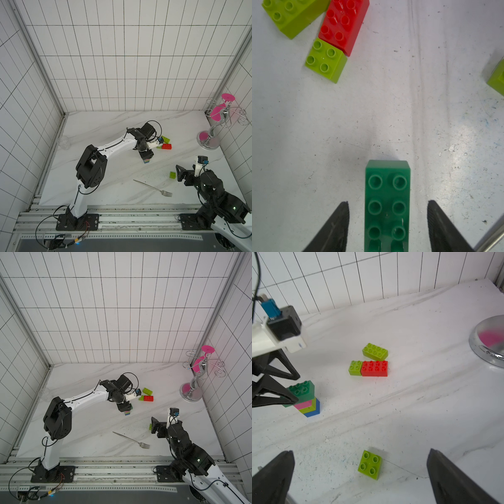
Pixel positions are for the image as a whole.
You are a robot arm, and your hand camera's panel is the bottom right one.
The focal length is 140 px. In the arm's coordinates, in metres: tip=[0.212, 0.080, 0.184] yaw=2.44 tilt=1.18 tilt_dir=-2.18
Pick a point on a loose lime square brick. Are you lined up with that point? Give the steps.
Loose lime square brick: at (370, 464)
Where the gripper would land if lowered vertically: (385, 486)
Error right in the image ≈ -0.020 m
Error up in the image ≈ 0.027 m
Image right, in the arm's axes = (cos(yaw), sin(yaw)) = (cos(2.44), sin(2.44)) = (-0.764, 0.645)
Image up, in the arm's axes = (-sin(yaw), cos(yaw)) = (-0.645, -0.764)
Move = error right · image right + error up · image up = -0.020 · (-0.764, 0.645) + 0.027 · (-0.645, -0.764) = (-0.002, -0.034) m
New position = tip + move = (0.212, 0.080) + (-0.002, -0.034) = (0.210, 0.046) m
Distance to move = √((-0.002)² + (-0.034)²) = 0.034 m
Lined up (within 0.02 m)? 0.034 ≥ 0.02, so no
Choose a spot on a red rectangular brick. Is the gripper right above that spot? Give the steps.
Red rectangular brick: at (375, 368)
Where the gripper would land if lowered vertically: (385, 486)
Error right in the image ≈ 0.000 m
Error up in the image ≈ 0.214 m
Image right, in the arm's axes = (cos(yaw), sin(yaw)) = (cos(2.44), sin(2.44)) = (-0.764, 0.645)
Image up, in the arm's axes = (-sin(yaw), cos(yaw)) = (-0.645, -0.764)
Move = error right · image right + error up · image up = 0.000 · (-0.764, 0.645) + 0.214 · (-0.645, -0.764) = (-0.138, -0.163) m
New position = tip + move = (0.212, 0.080) + (-0.138, -0.163) = (0.074, -0.083) m
Distance to move = √((-0.138)² + (-0.163)²) = 0.214 m
Lined up (within 0.02 m)? 0.214 ≥ 0.02, so no
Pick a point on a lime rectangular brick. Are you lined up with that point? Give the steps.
Lime rectangular brick: at (375, 352)
Where the gripper would land if lowered vertically: (385, 486)
Error right in the image ≈ 0.004 m
Error up in the image ≈ 0.271 m
Image right, in the arm's axes = (cos(yaw), sin(yaw)) = (cos(2.44), sin(2.44)) = (-0.764, 0.645)
Image up, in the arm's axes = (-sin(yaw), cos(yaw)) = (-0.645, -0.764)
Move = error right · image right + error up · image up = 0.004 · (-0.764, 0.645) + 0.271 · (-0.645, -0.764) = (-0.178, -0.204) m
New position = tip + move = (0.212, 0.080) + (-0.178, -0.204) = (0.034, -0.124) m
Distance to move = √((-0.178)² + (-0.204)²) = 0.271 m
Lined up (within 0.02 m)? 0.271 ≥ 0.02, so no
